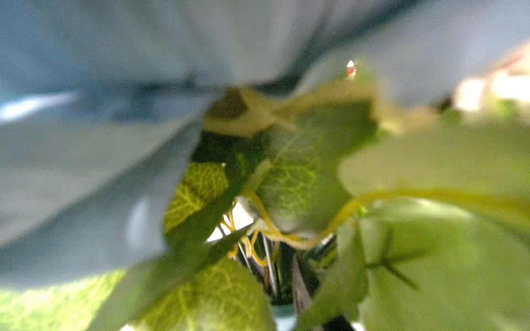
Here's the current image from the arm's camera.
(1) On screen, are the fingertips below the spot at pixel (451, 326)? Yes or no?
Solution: No
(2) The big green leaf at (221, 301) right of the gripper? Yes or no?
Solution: No
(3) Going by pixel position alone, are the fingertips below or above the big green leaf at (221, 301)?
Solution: Above
